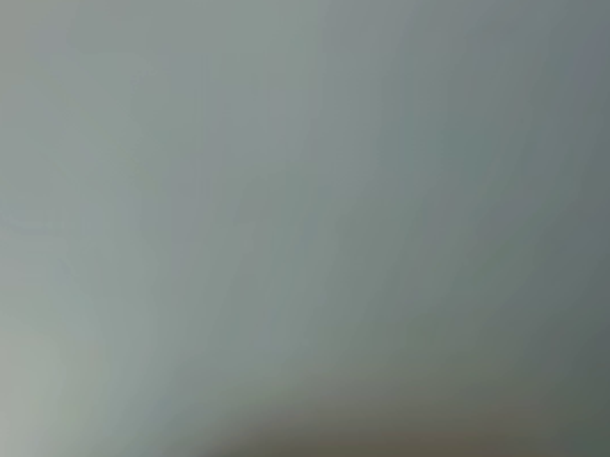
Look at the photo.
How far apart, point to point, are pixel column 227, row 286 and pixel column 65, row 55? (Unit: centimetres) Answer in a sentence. The straight-line distance between pixel column 227, row 286 and pixel column 65, row 55 is 2.7 cm.
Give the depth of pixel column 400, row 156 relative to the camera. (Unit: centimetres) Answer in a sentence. The range from the camera to pixel column 400, row 156 is 13.3 cm.
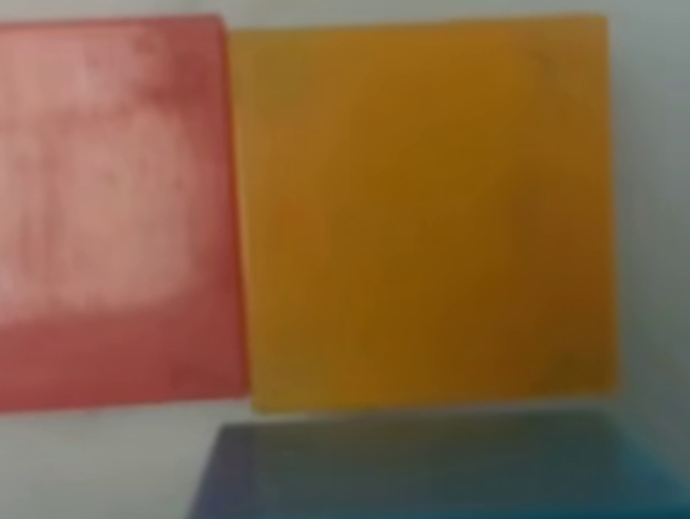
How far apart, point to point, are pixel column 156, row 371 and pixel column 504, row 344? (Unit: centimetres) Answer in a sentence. The straight-line distance between pixel column 156, row 371 and pixel column 504, row 344 is 3.7 cm.
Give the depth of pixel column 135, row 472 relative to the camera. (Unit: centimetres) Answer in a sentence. The range from the camera to pixel column 135, row 472 is 18.0 cm.
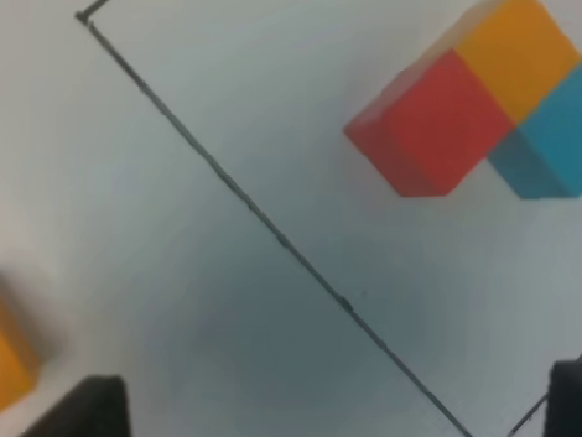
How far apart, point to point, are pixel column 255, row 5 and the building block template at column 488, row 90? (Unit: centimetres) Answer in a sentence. The straight-line distance between pixel column 255, row 5 and the building block template at column 488, row 90 is 9.6 cm.
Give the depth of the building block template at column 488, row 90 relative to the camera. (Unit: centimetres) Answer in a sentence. The range from the camera to the building block template at column 488, row 90 is 27.1 cm.
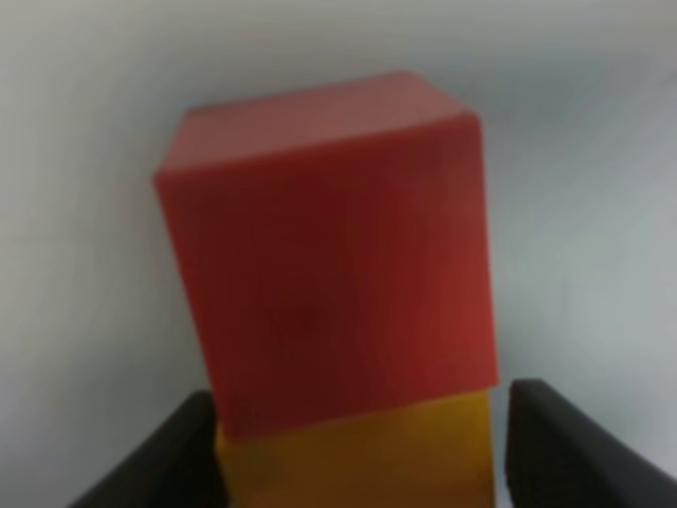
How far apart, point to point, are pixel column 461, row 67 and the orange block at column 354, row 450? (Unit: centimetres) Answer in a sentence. The straight-line distance between pixel column 461, row 67 and the orange block at column 354, row 450 is 6.8 cm.
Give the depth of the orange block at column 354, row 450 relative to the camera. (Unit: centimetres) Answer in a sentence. The range from the camera to the orange block at column 354, row 450 is 10.4 cm.
